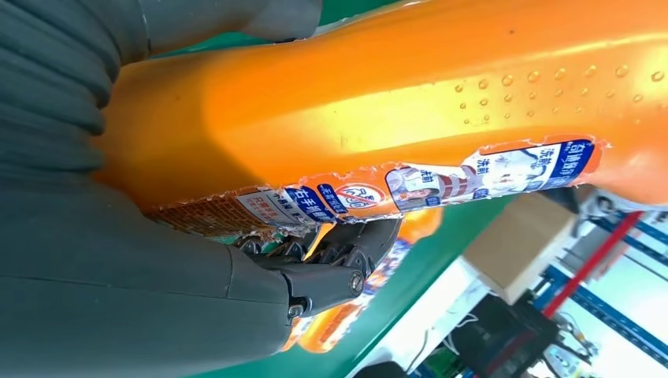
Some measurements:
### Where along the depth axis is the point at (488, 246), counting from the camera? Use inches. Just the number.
27.0

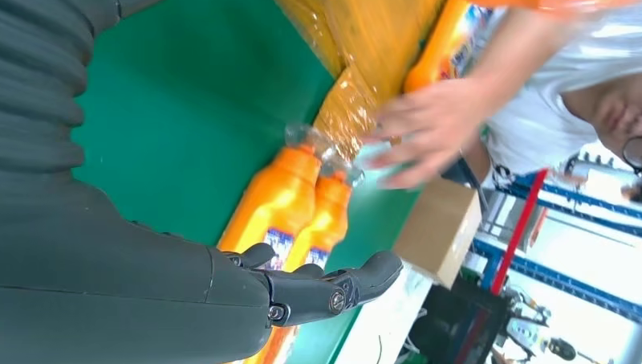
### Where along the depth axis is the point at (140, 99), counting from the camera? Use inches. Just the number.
10.4

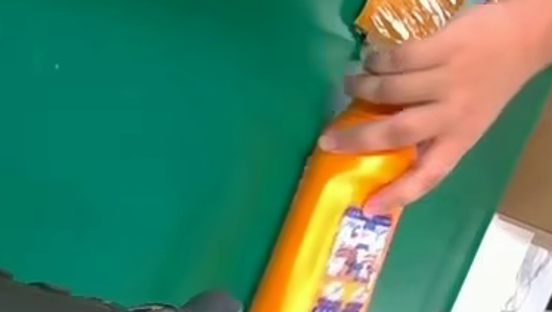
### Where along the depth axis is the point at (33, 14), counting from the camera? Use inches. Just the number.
11.3

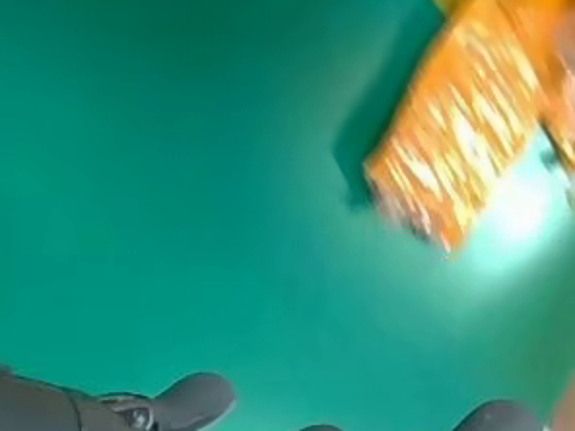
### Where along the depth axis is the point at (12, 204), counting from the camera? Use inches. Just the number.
11.7

